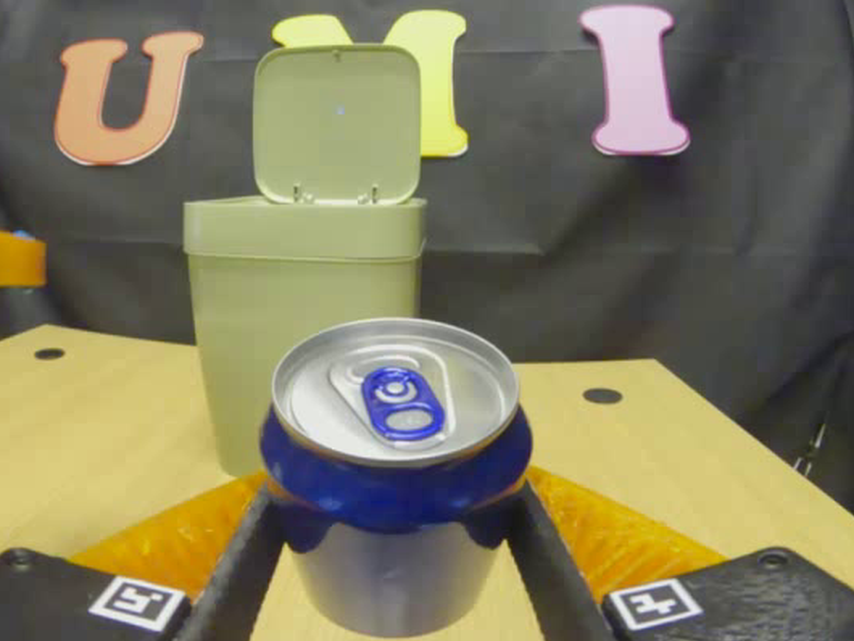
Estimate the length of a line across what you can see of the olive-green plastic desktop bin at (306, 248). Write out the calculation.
True span ~ 18.6 cm
Opposite edges: (189, 263), (420, 256)
Span in the image = sqrt((420 - 189)**2 + (263 - 256)**2) = 231 px
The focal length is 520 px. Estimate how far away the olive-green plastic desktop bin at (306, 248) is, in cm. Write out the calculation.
Depth = focal length * true span / span in the image = 520 * 18.6 / 231 = 41.9 cm
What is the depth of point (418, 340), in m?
0.123
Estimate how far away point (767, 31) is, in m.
0.673
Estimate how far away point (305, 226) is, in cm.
38.2
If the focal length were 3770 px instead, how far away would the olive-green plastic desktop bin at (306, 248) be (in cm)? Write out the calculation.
Depth = focal length * true span / span in the image = 3770 * 18.6 / 231 = 303.6 cm
